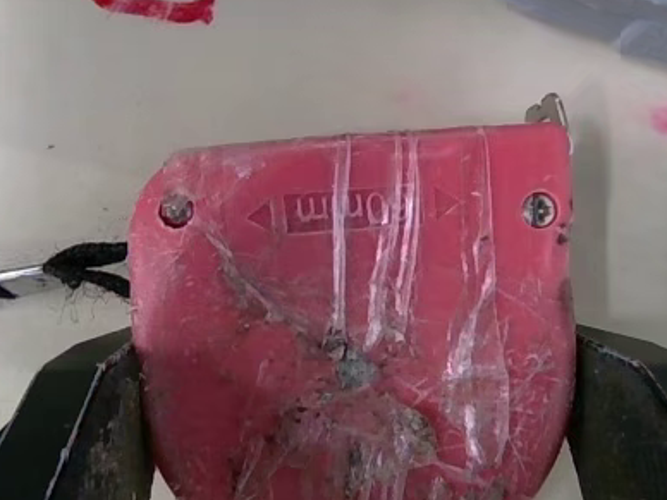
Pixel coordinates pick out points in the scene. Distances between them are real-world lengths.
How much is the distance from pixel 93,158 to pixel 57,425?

Around 2.1 inches.

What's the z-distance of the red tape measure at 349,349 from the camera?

Close to 3.4 inches.

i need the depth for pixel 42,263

It's roughly 4.0 inches from the lens.

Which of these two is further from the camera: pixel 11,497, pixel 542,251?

Pixel 542,251 sits farther back.

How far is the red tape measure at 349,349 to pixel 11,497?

My estimate is 1.7 inches.

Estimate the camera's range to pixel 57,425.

Around 2.6 inches.

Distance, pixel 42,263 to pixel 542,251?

Straight line: 2.9 inches.

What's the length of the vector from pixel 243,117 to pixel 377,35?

The distance is about 1.0 inches.

